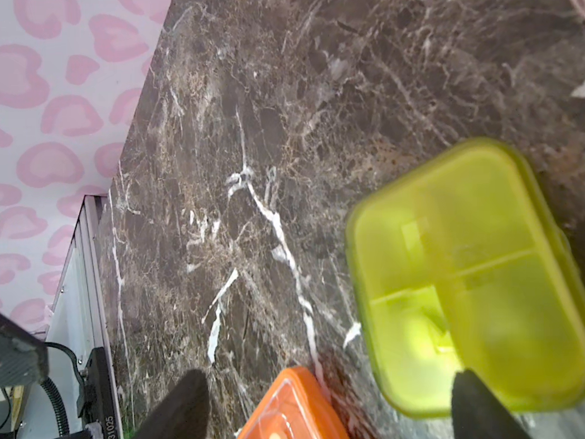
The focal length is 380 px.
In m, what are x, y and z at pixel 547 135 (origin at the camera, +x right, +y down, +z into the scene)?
(0.080, -0.024, 0.108)

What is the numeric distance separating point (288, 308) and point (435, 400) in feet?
0.322

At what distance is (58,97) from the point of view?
1.524ft

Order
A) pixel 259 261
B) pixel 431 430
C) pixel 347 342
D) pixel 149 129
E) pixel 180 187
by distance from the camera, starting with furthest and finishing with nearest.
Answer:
pixel 149 129, pixel 180 187, pixel 259 261, pixel 347 342, pixel 431 430

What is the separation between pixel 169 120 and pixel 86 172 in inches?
10.46

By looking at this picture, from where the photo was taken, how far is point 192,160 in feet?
0.999

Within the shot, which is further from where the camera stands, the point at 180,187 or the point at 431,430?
the point at 180,187

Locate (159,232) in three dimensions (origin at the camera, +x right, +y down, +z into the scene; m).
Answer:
(-0.115, 0.009, 0.346)

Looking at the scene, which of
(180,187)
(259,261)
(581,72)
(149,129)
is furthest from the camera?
(149,129)

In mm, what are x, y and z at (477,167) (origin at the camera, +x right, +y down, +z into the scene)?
(56, -15, 108)

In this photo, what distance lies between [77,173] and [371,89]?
504 millimetres

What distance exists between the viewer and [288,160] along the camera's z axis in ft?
0.680

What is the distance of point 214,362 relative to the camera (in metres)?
0.259

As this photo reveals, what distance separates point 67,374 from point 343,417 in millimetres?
425

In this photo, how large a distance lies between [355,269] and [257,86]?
143mm

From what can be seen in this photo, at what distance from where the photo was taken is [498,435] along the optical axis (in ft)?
0.239

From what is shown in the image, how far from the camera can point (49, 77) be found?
447 millimetres

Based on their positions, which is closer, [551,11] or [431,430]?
[551,11]

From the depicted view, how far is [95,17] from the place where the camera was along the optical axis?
42.1cm

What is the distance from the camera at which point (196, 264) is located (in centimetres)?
28.7

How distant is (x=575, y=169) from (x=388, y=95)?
7.7 centimetres

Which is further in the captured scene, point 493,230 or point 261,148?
point 261,148

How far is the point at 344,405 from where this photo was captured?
0.170 m
